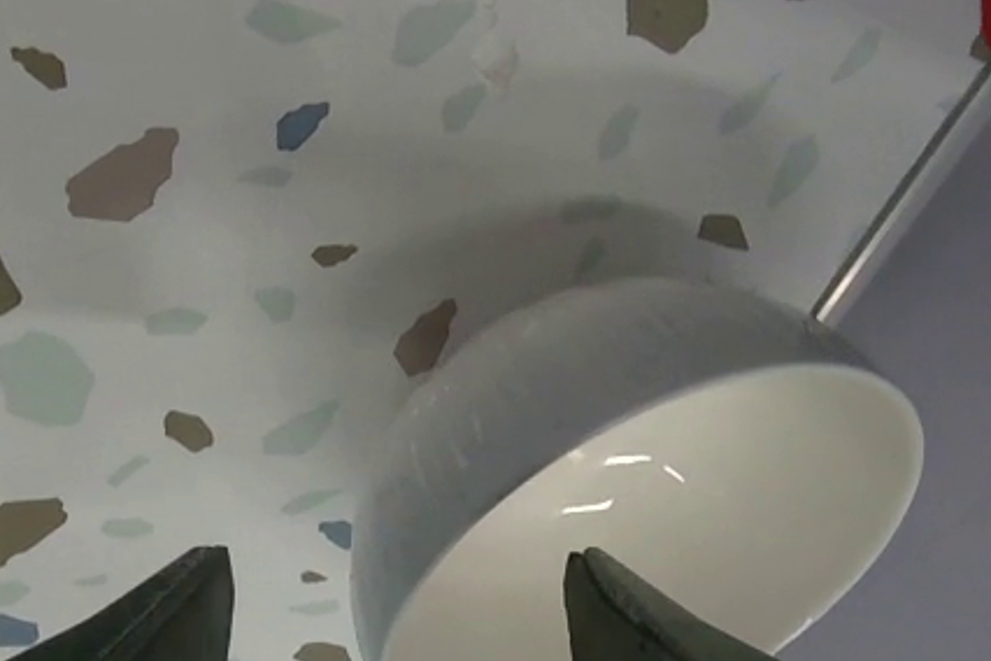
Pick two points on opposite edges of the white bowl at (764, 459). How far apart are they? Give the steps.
Real size ≈ 10.0 cm
Opposite edges: (356, 621), (874, 371)
Size in the image = √((874 − 356)² + (621 − 371)²) = 575 px
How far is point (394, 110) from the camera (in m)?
0.16
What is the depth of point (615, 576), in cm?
12.4
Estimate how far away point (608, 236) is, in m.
0.20
